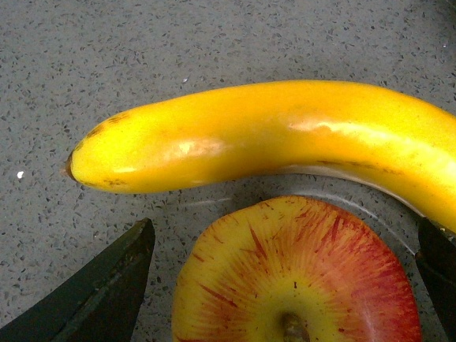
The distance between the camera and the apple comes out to 3 inches.
